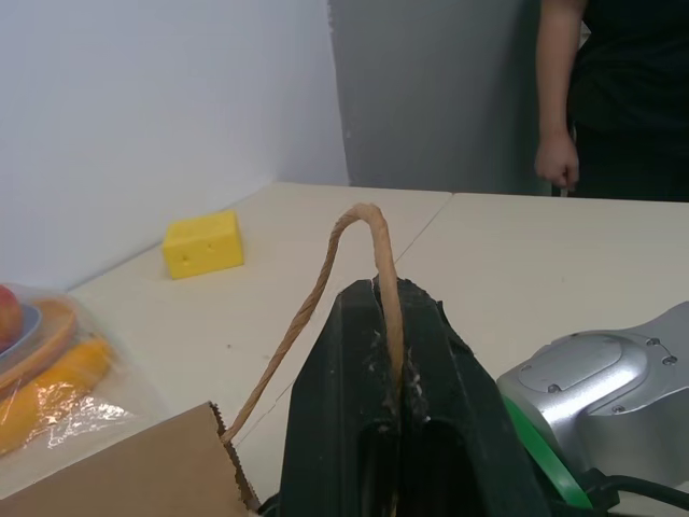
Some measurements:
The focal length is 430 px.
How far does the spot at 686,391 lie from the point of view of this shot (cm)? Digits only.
15.5

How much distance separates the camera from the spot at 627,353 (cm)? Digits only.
17.3

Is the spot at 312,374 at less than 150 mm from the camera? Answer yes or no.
Yes

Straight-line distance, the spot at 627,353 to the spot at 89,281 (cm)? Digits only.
62.5

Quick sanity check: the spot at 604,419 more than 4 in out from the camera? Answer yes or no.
Yes

